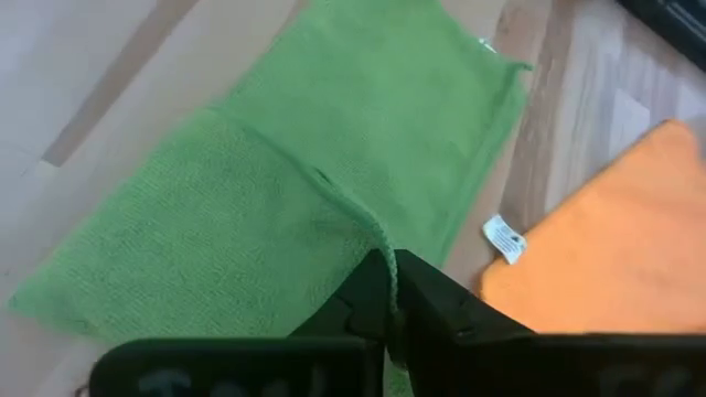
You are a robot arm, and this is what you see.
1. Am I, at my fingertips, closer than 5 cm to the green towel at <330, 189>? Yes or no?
no
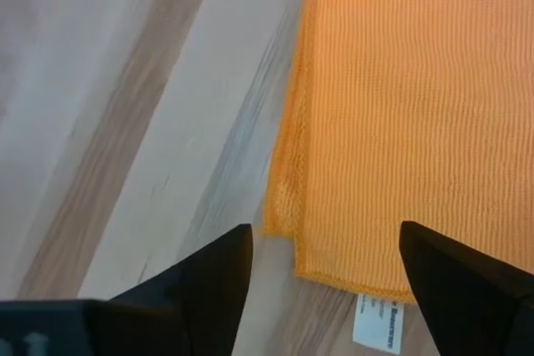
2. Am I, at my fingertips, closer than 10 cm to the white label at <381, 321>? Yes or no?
yes
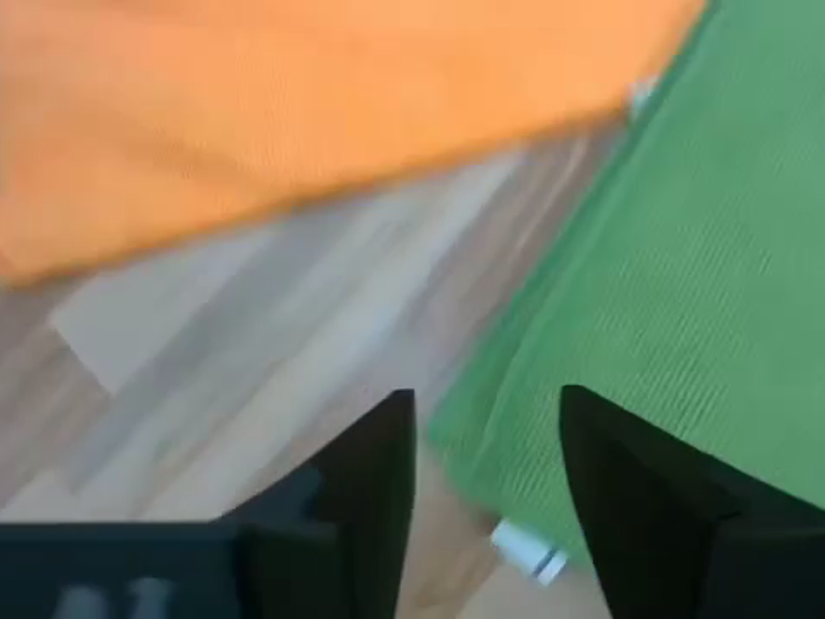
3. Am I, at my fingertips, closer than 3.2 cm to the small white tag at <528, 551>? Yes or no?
no
